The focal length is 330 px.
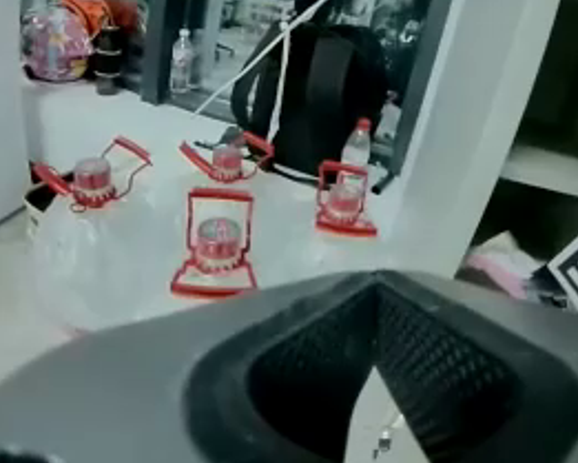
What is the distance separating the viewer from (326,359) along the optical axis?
3.89 inches

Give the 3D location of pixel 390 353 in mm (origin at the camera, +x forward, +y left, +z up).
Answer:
(111, -31, -41)

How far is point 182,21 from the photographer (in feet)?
3.458

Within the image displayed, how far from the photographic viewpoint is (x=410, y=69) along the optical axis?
3.024ft

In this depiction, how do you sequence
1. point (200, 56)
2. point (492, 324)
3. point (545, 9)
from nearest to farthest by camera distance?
point (492, 324), point (545, 9), point (200, 56)

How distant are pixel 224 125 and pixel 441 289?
111.6cm

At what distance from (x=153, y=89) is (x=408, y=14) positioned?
3.034 feet

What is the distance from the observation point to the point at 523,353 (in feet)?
0.217

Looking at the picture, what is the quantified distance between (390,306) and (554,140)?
568mm

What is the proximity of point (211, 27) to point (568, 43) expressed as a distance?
115.2 cm

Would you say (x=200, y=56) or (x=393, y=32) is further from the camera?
(x=200, y=56)

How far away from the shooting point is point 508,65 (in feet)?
0.727

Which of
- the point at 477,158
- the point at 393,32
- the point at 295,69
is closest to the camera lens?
the point at 477,158

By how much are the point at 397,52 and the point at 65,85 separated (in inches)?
49.46

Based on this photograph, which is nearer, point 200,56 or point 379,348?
point 379,348

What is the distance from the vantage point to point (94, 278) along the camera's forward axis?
20.36 inches

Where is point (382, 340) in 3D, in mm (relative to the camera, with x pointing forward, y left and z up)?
(113, -29, -37)

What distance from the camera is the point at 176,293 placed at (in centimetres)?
43.1

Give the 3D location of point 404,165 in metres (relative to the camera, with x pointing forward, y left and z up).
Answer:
(0.984, -0.352, 0.193)

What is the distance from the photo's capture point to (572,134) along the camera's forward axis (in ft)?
1.622

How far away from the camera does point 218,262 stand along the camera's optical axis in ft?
1.642

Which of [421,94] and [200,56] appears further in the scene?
[200,56]

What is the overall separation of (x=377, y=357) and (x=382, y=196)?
32.83 inches
